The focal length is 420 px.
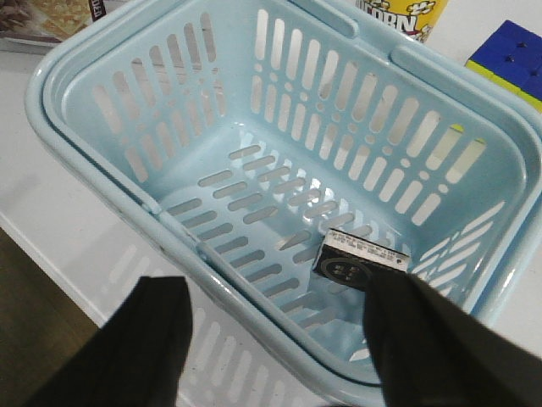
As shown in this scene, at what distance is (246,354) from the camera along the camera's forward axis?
371 mm

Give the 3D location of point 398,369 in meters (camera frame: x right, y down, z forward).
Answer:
(0.026, 0.035, 0.084)

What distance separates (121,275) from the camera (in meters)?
0.402

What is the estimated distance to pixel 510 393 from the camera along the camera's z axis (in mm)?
65

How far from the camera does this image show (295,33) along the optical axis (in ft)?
1.181

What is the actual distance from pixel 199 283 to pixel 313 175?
0.259 meters

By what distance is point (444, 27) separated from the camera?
1.942ft

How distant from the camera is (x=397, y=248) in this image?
0.417m

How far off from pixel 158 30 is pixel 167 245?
192mm

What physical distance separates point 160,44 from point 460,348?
0.324m

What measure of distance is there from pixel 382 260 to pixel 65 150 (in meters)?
0.253

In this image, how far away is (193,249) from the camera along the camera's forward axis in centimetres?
22.4

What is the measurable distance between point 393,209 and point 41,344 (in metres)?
1.080

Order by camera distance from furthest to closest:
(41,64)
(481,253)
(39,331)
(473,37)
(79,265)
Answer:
(39,331) > (473,37) > (79,265) > (41,64) > (481,253)

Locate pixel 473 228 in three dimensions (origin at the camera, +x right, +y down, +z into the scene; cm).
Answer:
(14.8, 2.5, 30.3)

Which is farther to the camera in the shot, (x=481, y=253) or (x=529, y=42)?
(x=529, y=42)

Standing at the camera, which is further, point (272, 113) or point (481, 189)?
point (272, 113)

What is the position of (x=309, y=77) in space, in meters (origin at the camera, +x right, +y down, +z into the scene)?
(0.037, -0.105, 0.378)

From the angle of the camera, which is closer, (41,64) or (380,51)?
(41,64)

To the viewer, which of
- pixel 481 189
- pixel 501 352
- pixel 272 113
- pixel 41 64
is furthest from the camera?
pixel 272 113

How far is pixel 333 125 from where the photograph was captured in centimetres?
40.5

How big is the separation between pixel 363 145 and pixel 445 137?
0.082 m

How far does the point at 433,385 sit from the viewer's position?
7.4 cm
